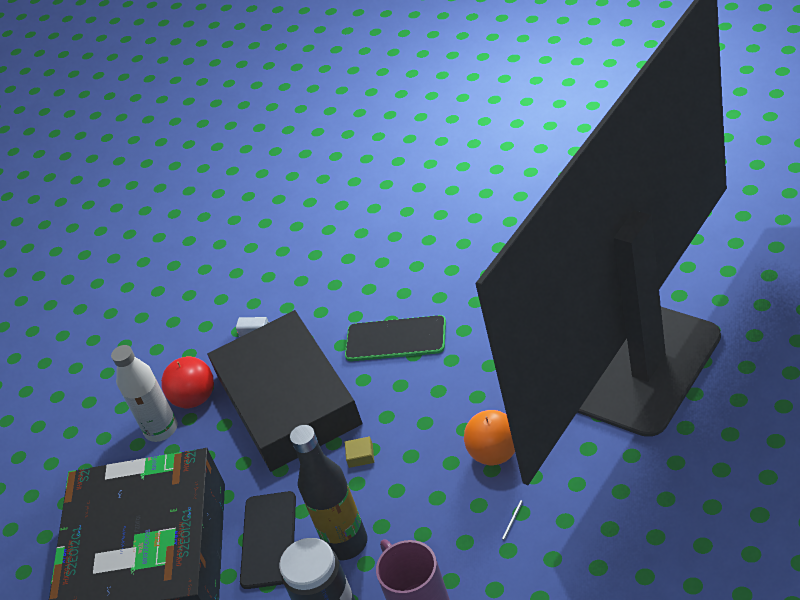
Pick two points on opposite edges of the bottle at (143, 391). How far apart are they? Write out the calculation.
True size ≈ 5.1 cm
Opposite edges: (126, 400), (158, 384)
Size in pixels = √((158 − 126)² + (400 − 384)²) = 36 px
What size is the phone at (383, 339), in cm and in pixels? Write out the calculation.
True size ≈ 15.3 cm
Opposite edges: (346, 343), (445, 333)
Size in pixels = √((445 − 346)² + (343 − 333)²) = 100 px
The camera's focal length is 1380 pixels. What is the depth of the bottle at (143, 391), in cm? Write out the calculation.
Distance from the camera = focal length × true size ÷ size in pixels = 1380 × 5.1 ÷ 36 = 195.5 cm
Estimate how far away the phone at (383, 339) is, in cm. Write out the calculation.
Distance from the camera = focal length × true size ÷ size in pixels = 1380 × 15.3 ÷ 100 = 211.1 cm
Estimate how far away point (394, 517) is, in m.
1.859
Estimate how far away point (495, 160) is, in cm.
232.6
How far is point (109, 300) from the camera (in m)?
2.281
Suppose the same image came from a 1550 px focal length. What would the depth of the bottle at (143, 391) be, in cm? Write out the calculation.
Distance from the camera = focal length × true size ÷ size in pixels = 1550 × 5.1 ÷ 36 = 219.6 cm
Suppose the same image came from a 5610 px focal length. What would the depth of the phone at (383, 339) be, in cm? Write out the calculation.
Distance from the camera = focal length × true size ÷ size in pixels = 5610 × 15.3 ÷ 100 = 858.3 cm
